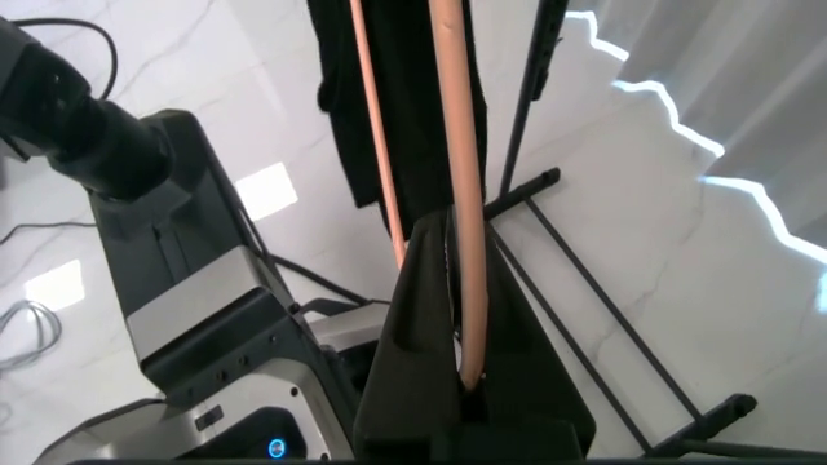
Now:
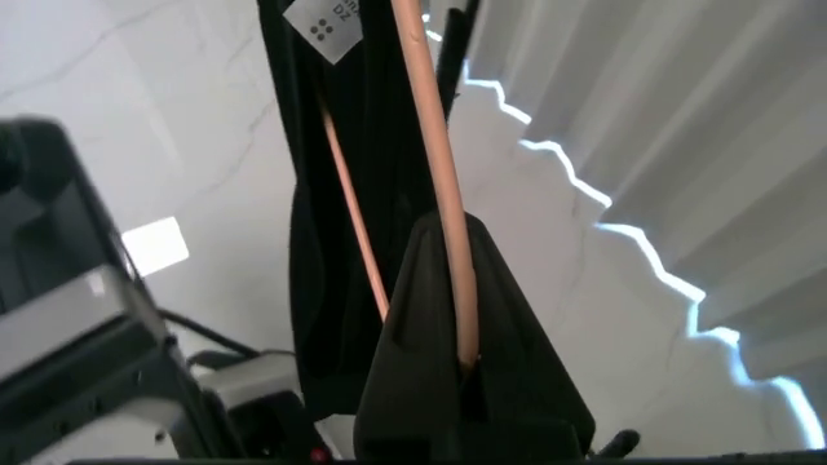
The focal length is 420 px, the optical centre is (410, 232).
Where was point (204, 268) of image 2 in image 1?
[313, 217]
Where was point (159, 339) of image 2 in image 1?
[287, 307]
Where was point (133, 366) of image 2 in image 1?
[269, 330]
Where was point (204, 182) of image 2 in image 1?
[309, 138]
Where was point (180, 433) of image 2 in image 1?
[307, 384]
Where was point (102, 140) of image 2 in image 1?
[220, 102]
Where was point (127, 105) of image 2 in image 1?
[237, 66]
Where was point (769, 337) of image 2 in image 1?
out of view
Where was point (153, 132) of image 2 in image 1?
[261, 91]
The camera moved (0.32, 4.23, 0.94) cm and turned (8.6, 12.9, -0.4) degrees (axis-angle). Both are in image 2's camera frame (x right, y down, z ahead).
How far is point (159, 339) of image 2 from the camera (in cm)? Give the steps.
Same point in image 1: (287, 307)
Lens distortion: small
With the camera's turn undone = (287, 307) rotated by (-8.6, -12.9, 0.4) degrees = (166, 385)
Parallax in y = 385 - 339 = 46 px
Pixels from centre = 385 - 232 = 153 px
Depth = (focal length * move down - pixels from centre * move ahead) / parallax = (420 * 4.23 - 153 * 0.94) / 46 = (1776.6 - 143.82) / 46 = 1632.78 / 46 = 35.5 cm
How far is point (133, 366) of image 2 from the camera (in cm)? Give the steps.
Same point in image 1: (269, 330)
Lens distortion: small
With the camera's turn undone = (269, 330) rotated by (-8.6, -12.9, 0.4) degrees = (141, 414)
Parallax in y = 414 - 366 = 48 px
Pixels from centre = 414 - 232 = 182 px
Depth = (focal length * move down - pixels from centre * move ahead) / parallax = (420 * 4.23 - 182 * 0.94) / 48 = (1776.6 - 171.08) / 48 = 1605.52 / 48 = 33.4 cm
